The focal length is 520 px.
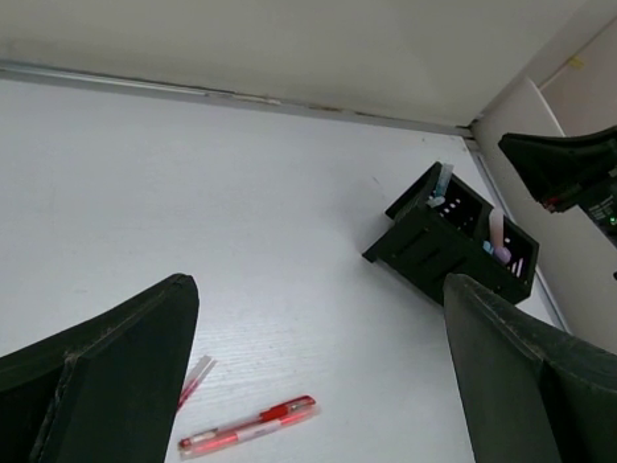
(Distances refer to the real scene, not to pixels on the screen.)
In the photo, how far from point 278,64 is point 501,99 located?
485 millimetres

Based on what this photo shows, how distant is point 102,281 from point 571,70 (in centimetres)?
95.1

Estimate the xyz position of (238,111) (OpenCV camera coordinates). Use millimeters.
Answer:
(-101, -174, 757)

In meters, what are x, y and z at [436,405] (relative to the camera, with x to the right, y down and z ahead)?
(0.162, 0.220, 0.646)

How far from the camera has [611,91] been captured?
936 millimetres

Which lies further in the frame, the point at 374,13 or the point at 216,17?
the point at 374,13

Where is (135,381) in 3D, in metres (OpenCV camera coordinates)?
(-0.035, 0.030, 0.106)

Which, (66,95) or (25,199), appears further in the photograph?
(66,95)

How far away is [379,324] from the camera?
672 mm

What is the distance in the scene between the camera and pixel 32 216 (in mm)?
544

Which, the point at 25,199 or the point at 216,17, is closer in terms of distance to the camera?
the point at 25,199

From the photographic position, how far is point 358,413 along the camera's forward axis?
0.592 meters

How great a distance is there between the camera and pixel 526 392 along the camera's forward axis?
8.4cm

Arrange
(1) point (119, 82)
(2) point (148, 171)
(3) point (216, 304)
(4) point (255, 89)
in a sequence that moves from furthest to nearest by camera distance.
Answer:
(4) point (255, 89), (1) point (119, 82), (2) point (148, 171), (3) point (216, 304)

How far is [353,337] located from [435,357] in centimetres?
12.7

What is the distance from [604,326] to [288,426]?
1.933 ft

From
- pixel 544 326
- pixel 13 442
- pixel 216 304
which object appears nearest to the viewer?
pixel 13 442

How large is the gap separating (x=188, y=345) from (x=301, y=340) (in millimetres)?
475

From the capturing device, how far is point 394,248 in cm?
68.2

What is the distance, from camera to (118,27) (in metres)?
0.633

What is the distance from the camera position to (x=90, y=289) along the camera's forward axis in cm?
53.1

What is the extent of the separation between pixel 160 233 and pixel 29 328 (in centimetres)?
16.6

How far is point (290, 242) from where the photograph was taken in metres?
0.674
